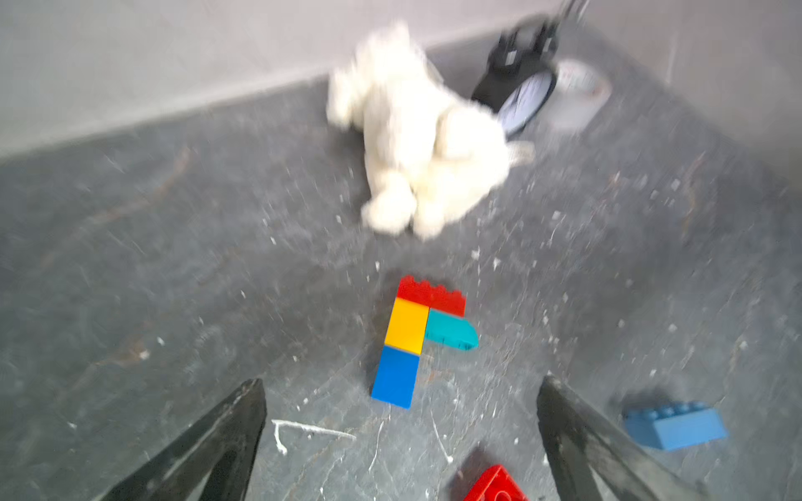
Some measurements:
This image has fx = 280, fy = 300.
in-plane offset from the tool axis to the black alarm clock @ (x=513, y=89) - Right 128 millimetres; up 86 millimetres.
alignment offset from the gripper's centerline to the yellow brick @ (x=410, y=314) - Right 10 millimetres; down 80 millimetres.
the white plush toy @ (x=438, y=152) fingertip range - 197 millimetres.
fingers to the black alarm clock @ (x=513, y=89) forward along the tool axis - 289 millimetres.
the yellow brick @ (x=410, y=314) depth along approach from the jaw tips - 132 millimetres.
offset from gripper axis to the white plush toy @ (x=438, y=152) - Right 34 millimetres; up 41 millimetres.
